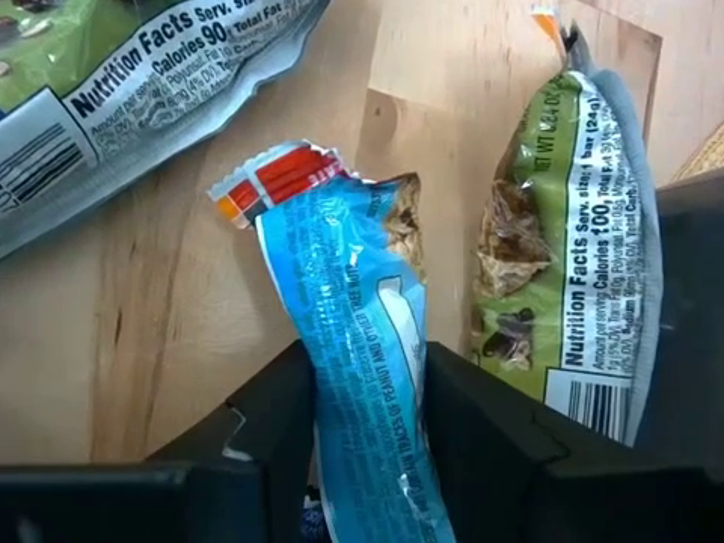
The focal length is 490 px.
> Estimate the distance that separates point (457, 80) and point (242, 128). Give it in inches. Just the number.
2.2
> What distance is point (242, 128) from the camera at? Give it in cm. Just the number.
10.5
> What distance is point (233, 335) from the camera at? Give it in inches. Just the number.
4.1
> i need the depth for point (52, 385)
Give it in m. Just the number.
0.090
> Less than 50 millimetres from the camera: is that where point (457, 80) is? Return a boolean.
False
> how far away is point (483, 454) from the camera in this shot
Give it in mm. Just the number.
73
